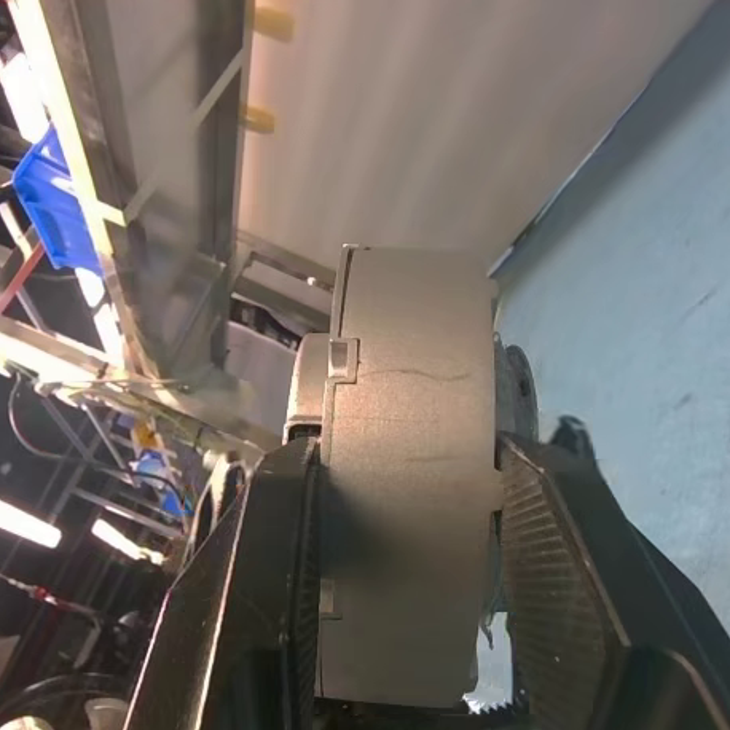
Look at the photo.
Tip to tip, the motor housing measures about 7.6 cm.
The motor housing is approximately 2.5 cm in width.
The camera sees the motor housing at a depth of 9.1 cm.
